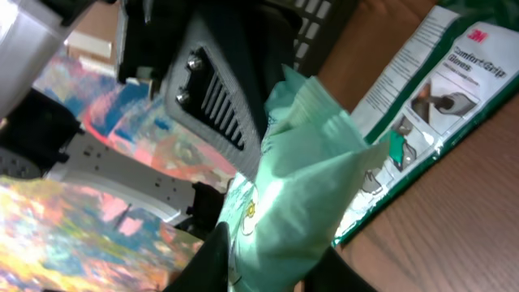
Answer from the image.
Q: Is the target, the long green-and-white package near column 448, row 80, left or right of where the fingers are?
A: Right.
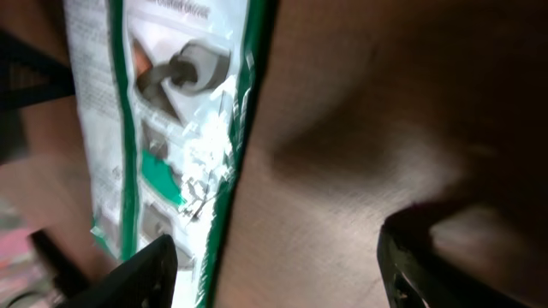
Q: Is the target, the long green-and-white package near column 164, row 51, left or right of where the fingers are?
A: Left.
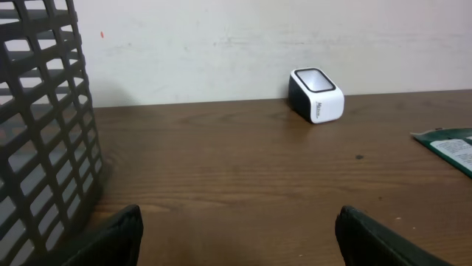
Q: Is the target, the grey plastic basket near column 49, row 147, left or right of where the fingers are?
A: Left.
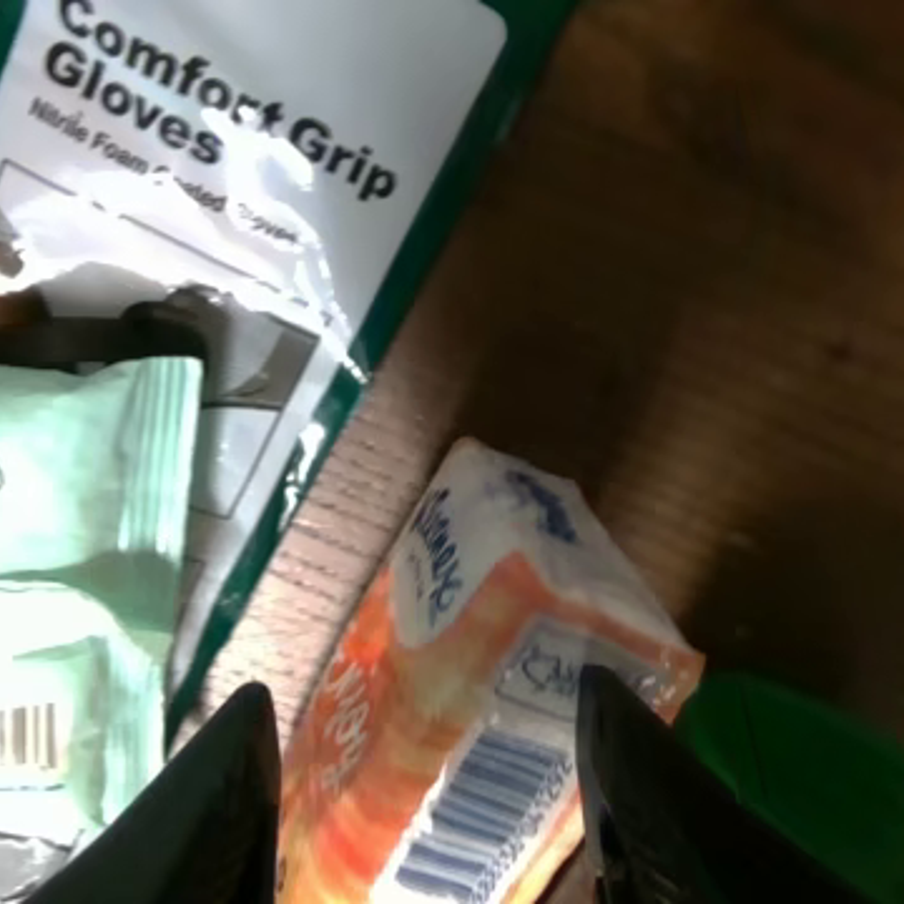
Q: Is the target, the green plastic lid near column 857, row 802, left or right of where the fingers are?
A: Right.
